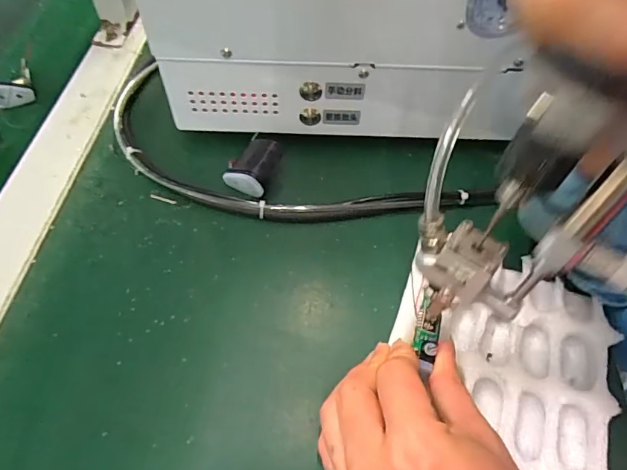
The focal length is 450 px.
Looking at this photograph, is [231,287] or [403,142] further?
[403,142]

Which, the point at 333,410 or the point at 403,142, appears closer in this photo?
the point at 333,410

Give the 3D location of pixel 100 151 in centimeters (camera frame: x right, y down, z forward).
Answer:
(-17.8, -7.0, 37.6)

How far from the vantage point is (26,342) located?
28.1cm

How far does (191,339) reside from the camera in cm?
28.7

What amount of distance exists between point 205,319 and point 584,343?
24.4cm

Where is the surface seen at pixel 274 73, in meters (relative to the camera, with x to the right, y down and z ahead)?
(-0.028, -0.118, 0.326)

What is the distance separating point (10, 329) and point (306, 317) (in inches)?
7.42

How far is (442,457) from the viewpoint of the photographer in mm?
179

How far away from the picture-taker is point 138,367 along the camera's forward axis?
0.276 metres

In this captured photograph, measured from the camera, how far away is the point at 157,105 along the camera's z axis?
400 millimetres

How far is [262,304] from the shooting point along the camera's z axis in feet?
1.007

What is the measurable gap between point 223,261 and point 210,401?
97 mm

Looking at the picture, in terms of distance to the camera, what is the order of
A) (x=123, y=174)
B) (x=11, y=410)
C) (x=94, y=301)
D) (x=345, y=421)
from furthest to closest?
1. (x=123, y=174)
2. (x=94, y=301)
3. (x=11, y=410)
4. (x=345, y=421)

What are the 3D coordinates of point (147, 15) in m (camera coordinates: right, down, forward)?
(-0.106, -0.141, 0.288)

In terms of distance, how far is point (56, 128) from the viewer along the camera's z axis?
0.385 m

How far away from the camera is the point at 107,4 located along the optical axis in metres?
0.438

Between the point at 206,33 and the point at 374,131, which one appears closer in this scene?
the point at 206,33

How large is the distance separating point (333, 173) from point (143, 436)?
0.235 m

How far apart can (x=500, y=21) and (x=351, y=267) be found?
0.631 feet

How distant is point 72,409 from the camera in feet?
0.853

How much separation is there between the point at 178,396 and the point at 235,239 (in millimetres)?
116

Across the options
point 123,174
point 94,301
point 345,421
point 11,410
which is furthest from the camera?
point 123,174
